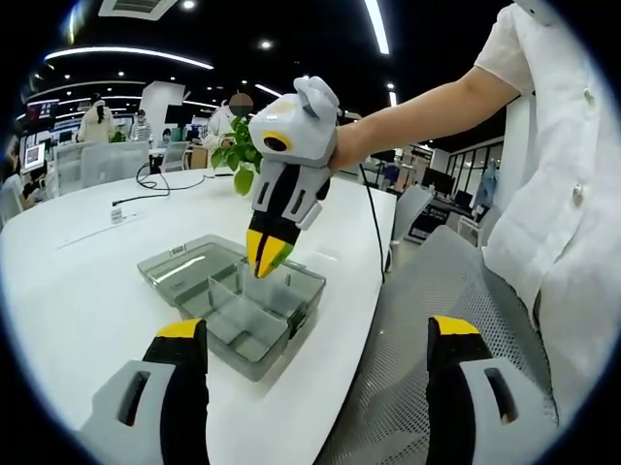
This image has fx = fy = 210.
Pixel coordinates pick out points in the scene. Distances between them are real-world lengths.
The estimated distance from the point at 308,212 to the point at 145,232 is 41 centimetres.
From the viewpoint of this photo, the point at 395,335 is 23 centimetres away.
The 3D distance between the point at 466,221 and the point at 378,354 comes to 260 centimetres.
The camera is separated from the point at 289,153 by 19 centimetres.
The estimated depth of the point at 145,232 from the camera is 35 centimetres.
